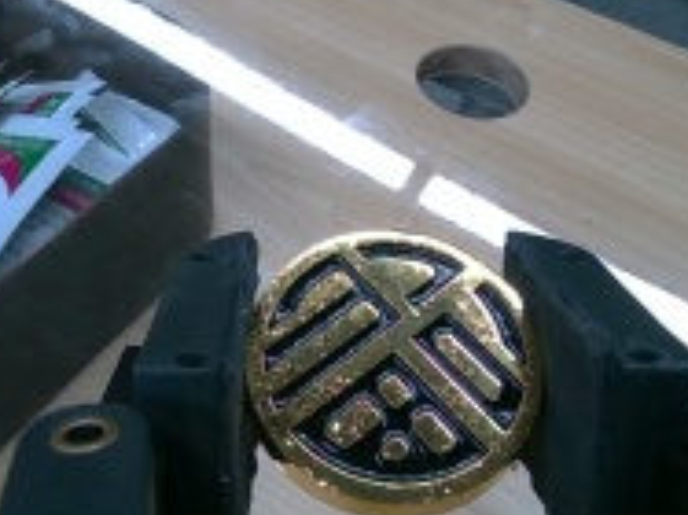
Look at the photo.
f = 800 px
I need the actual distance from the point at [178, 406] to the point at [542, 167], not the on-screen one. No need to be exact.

274 mm

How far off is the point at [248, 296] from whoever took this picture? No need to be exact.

90 mm

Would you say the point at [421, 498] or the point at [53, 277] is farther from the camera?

the point at [53, 277]

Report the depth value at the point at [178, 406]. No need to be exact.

71 mm

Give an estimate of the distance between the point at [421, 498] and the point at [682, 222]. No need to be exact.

264 mm

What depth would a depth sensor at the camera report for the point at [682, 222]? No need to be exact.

312 mm

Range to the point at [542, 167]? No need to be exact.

324 mm

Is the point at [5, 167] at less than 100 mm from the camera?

no

